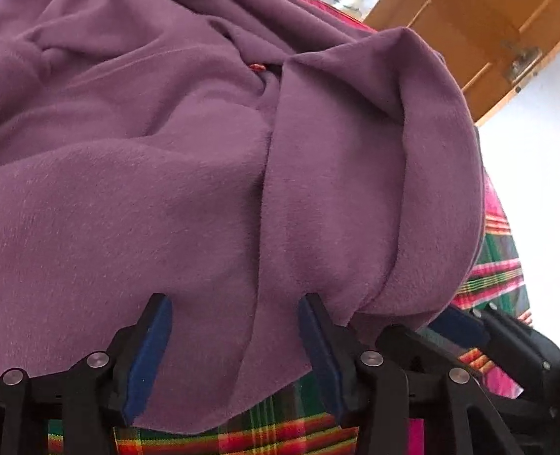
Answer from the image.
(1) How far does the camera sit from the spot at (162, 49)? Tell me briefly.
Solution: Roughly 14.4 cm.
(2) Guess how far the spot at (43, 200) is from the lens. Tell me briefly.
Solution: The camera is 9.1 cm from the spot at (43, 200).
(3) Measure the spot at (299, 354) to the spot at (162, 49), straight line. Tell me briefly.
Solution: Approximately 17.5 cm.
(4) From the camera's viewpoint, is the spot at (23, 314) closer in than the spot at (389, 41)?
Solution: yes
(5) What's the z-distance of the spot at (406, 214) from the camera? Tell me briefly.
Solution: Close to 13.0 cm.
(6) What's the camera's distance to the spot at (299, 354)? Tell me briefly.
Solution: I'd estimate 12.2 cm.
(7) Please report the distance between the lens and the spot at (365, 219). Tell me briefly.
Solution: Looks like 13.5 cm.
